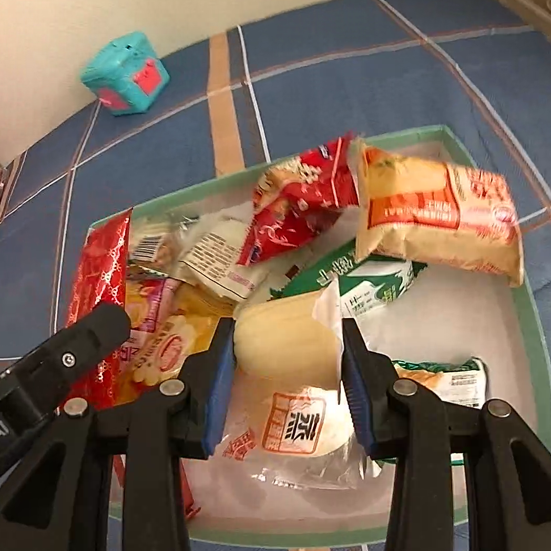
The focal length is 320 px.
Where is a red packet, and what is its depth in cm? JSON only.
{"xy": [301, 195], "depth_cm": 16.4}
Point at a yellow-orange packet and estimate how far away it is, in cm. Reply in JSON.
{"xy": [427, 212], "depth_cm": 12.2}
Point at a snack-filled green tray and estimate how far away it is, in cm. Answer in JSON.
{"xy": [453, 316], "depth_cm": 16.7}
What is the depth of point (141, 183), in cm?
28.7
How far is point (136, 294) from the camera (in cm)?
19.4
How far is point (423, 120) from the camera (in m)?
0.231
